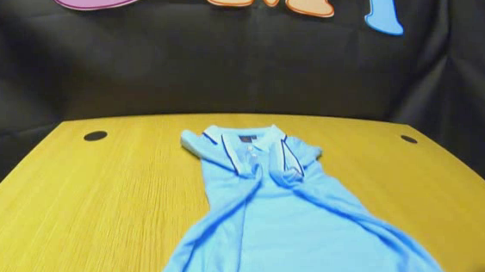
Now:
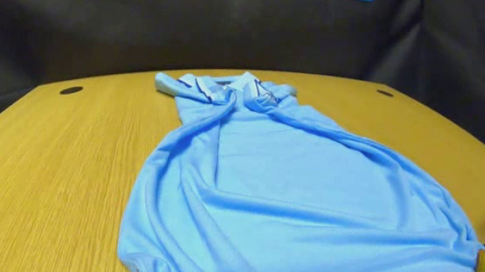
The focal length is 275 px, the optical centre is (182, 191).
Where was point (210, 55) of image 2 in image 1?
[236, 98]
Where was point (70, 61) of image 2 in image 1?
[93, 98]
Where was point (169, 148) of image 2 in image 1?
[193, 242]
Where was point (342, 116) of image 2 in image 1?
[364, 183]
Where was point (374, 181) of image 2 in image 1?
[383, 270]
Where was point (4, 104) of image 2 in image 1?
[27, 138]
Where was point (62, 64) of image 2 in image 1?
[85, 101]
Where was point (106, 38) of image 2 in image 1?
[130, 77]
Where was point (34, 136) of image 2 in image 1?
[62, 198]
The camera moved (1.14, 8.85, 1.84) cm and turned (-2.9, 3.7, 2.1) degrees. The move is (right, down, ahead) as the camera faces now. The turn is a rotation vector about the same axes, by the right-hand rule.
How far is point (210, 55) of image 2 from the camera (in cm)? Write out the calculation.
Same point in image 1: (236, 98)
Lens distortion: too large to triangulate
Depth ≈ 62.0 cm
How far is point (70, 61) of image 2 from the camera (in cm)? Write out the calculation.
Same point in image 1: (93, 98)
Lens distortion: too large to triangulate
Depth ≈ 57.8 cm
